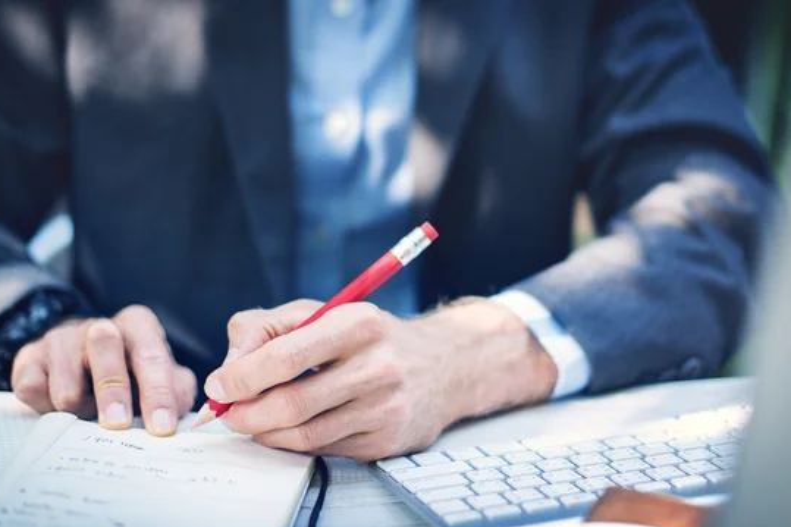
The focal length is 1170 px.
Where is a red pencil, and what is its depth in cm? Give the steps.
Pixel: (351, 294)
Edge pixels: (190, 429), (433, 229)
Apparent size = sqrt((433 - 190)**2 + (429 - 229)**2) = 315 px
True size ~ 17.0 cm
Distance = focal length * true size / apparent size = 1170 * 17.0 / 315 = 63.1 cm
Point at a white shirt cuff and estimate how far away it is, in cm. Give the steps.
Pixel: (551, 341)
Edge pixels: (512, 289), (583, 388)
Apparent size = sqrt((583 - 512)**2 + (388 - 289)**2) = 122 px
True size ~ 7.6 cm
Distance = focal length * true size / apparent size = 1170 * 7.6 / 122 = 72.9 cm
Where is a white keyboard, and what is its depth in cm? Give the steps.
Pixel: (561, 477)
Edge pixels: (405, 501), (740, 439)
Apparent size = sqrt((740 - 405)**2 + (501 - 439)**2) = 341 px
True size ~ 16.8 cm
Distance = focal length * true size / apparent size = 1170 * 16.8 / 341 = 57.6 cm
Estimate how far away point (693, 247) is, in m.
0.823
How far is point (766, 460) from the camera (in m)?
0.387
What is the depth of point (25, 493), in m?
0.532
